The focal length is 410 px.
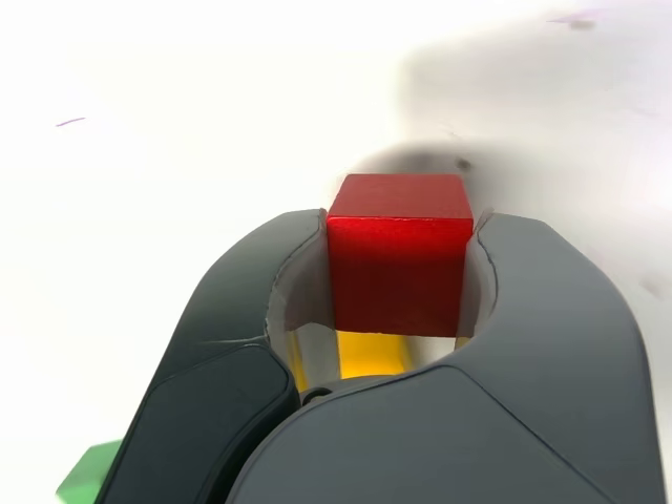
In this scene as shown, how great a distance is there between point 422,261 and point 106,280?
0.228m

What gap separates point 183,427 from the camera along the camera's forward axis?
0.213 feet

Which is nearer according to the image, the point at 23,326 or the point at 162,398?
the point at 162,398

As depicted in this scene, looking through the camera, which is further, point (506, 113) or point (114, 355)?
point (114, 355)

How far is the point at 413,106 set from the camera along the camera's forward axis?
0.674ft

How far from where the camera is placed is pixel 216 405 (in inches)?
2.67

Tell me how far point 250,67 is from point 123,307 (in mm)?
175

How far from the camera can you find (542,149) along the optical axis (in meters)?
0.208

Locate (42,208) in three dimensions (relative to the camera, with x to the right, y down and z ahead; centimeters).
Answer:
(-17.7, -2.7, 24.8)

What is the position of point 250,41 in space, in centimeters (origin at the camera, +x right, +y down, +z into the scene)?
(-4.0, -10.4, 20.0)

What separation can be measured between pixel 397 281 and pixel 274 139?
0.129 meters

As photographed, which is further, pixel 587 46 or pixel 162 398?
pixel 587 46

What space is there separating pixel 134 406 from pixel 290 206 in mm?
205

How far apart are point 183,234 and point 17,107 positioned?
0.112 metres

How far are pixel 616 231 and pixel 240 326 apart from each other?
22.3 cm

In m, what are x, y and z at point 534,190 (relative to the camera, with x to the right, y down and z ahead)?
(0.107, -0.033, 0.216)

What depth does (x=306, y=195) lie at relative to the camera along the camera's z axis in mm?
229

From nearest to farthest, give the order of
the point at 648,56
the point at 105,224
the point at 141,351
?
the point at 648,56
the point at 105,224
the point at 141,351

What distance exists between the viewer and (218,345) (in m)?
0.079

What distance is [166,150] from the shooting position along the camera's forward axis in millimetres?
226

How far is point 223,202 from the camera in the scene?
235 mm

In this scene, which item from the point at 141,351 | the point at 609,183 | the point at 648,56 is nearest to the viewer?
the point at 648,56

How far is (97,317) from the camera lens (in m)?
0.277
